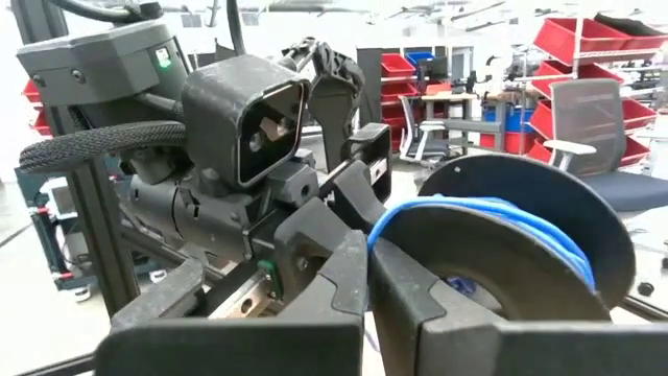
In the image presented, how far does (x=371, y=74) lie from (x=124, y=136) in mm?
4683

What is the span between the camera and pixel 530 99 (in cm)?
305.2

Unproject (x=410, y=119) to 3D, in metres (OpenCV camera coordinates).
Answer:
(0.804, -0.752, 3.613)

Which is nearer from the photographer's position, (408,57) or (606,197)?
(606,197)

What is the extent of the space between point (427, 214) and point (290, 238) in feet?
0.20

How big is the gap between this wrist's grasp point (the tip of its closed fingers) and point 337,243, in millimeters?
32

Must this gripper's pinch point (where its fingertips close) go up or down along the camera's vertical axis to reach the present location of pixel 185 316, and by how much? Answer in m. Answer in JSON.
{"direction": "down", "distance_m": 0.028}

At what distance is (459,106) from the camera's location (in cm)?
377.8

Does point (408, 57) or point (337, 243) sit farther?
point (408, 57)

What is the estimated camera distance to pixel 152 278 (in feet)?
7.11

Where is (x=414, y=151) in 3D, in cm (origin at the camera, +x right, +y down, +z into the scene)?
(84.4, -40.4, 359.4)

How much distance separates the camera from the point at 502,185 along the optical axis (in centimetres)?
10.4

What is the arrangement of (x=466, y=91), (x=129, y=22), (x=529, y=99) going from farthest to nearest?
(x=466, y=91) → (x=529, y=99) → (x=129, y=22)

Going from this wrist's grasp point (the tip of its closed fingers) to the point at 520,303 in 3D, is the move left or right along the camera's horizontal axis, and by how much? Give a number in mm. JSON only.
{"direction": "right", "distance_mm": 37}

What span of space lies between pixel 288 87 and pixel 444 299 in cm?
11.3

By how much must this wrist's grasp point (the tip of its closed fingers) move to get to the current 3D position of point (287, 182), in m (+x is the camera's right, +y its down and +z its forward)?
(-0.032, -0.022, 0.046)

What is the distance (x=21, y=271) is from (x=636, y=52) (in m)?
4.96

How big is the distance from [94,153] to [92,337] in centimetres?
206.9

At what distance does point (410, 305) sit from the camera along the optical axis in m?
0.07

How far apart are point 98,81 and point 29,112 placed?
14.988 feet

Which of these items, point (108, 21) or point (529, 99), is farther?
point (529, 99)

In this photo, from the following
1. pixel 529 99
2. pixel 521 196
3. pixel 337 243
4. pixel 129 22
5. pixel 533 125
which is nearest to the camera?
pixel 521 196

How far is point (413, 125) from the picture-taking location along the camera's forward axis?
3624 mm

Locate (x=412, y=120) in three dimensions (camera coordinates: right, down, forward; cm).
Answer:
(83.1, -74.5, 363.2)

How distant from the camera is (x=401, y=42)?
199.13 inches

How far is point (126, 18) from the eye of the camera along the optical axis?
7.14 inches

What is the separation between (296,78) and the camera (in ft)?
0.49
